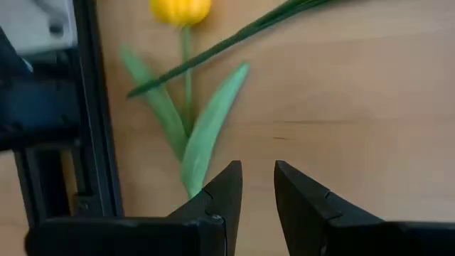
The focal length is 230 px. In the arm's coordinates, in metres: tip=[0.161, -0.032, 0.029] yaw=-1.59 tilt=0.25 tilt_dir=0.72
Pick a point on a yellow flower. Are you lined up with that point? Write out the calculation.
Yellow flower: pixel (180, 13)
Where the gripper would land: (256, 150)
Offset right in the image ≈ -0.042 m
Offset up in the image ≈ 0.081 m
Image right, in the arm's axes = (cos(yaw), sin(yaw)) = (cos(-1.59), sin(-1.59)) = (-0.019, -1.000)
Image up, in the arm's axes = (-sin(yaw), cos(yaw)) = (1.000, -0.019)
Move = offset right · image right + offset up · image up = -0.042 · (-0.019, -1.000) + 0.081 · (1.000, -0.019) = (0.082, 0.040) m
Goal = tip + move = (0.161, -0.032) + (0.082, 0.040) = (0.243, 0.008) m
Length of the move = √(0.082² + 0.040²) = 0.091 m
Lined up (within 0.02 m)? 0.091 ≥ 0.02, so no
